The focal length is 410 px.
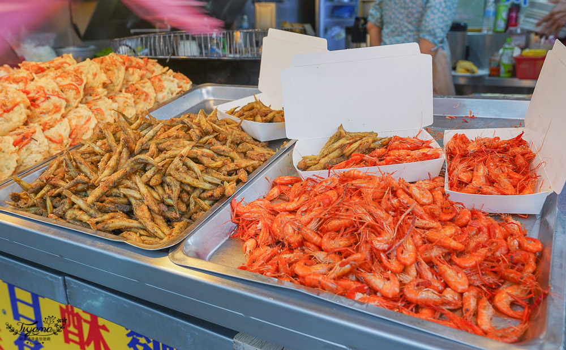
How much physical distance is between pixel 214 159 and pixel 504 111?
6.59 feet

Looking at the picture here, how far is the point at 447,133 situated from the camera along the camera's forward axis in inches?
87.7

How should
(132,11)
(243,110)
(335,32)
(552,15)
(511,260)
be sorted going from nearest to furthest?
(511,260)
(243,110)
(552,15)
(132,11)
(335,32)

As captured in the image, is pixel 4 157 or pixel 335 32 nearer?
pixel 4 157

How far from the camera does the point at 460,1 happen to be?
299 inches

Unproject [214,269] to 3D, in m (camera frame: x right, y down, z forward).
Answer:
(-0.23, 0.31, 1.35)

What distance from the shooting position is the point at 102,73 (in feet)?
11.2

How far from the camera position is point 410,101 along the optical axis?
7.31 ft

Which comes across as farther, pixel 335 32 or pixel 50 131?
pixel 335 32

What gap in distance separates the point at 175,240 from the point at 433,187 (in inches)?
42.4

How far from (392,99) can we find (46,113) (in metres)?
2.37

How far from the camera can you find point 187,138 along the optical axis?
2262 millimetres

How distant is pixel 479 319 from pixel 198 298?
860 millimetres

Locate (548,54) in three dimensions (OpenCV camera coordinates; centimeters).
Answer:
(126, -57, 194)

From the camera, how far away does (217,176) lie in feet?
6.59

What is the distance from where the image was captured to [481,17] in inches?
294

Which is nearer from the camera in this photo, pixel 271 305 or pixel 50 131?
pixel 271 305

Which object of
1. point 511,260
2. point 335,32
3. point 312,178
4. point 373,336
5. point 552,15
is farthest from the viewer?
point 335,32

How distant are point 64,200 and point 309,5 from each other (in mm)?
7761

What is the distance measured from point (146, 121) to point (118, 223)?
2.85ft

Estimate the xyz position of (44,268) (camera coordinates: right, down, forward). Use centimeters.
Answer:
(-104, 41, 179)

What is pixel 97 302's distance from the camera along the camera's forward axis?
165 centimetres

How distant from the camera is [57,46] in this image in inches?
229
